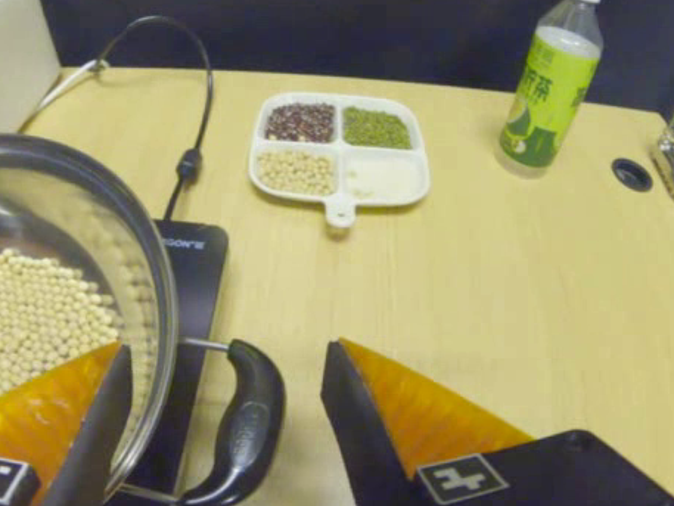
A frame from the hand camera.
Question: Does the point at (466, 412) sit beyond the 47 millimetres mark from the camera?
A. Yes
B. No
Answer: A

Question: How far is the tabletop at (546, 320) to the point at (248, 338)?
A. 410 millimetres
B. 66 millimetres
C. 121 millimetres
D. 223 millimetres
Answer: D

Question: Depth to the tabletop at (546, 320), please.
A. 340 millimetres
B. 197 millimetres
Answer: A

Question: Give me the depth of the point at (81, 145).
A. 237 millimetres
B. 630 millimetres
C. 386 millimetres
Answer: C

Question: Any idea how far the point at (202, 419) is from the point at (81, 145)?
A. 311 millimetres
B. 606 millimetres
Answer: A

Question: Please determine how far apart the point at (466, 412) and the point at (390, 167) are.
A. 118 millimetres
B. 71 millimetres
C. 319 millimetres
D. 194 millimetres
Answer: C

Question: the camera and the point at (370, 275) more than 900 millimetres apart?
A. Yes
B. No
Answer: B

